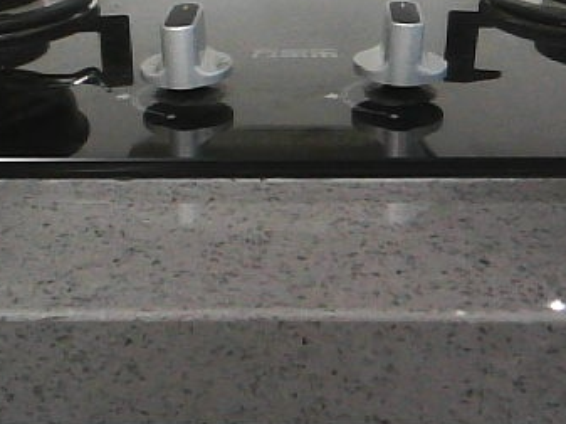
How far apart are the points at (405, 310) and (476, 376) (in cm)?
3.0
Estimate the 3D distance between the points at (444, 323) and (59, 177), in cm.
15.6
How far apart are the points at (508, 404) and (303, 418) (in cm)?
6.0
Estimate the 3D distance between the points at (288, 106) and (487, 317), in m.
0.627
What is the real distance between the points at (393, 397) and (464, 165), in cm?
10.3
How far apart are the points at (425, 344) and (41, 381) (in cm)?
11.1
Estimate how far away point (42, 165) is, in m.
0.312
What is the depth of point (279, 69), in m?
0.833
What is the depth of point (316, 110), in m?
0.845
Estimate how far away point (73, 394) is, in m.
0.242
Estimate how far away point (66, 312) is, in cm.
23.3
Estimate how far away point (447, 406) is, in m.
0.242
